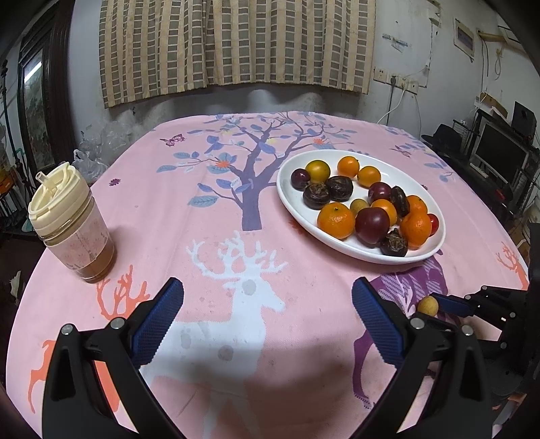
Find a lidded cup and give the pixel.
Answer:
(73, 223)

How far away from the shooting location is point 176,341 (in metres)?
0.143

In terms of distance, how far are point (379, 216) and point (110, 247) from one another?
30.7cm

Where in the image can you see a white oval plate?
[294,199]

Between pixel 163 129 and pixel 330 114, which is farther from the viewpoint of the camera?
pixel 330 114

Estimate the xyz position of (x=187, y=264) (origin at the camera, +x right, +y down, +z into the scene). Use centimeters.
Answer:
(-8.4, 4.4, 20.4)

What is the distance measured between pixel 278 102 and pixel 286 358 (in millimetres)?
1091

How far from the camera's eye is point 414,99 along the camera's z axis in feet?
2.862

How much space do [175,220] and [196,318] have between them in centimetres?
13.6

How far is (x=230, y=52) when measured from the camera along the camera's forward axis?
656 millimetres

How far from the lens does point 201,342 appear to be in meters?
0.146

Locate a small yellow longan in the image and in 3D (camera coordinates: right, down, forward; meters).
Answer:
[428, 306], at (0.159, 0.083, 0.147)

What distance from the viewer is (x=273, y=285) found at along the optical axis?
0.191 metres

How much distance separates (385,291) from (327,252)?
3.06 inches

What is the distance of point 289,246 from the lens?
0.738 feet

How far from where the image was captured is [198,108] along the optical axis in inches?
36.85

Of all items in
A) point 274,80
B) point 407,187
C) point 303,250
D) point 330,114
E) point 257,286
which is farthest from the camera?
point 330,114

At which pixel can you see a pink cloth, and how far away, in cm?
(203, 209), 26.9 cm

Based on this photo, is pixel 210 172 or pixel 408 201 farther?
pixel 210 172

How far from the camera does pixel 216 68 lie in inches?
27.32

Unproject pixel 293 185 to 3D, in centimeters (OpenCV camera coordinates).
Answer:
(3.6, -5.1, 28.5)
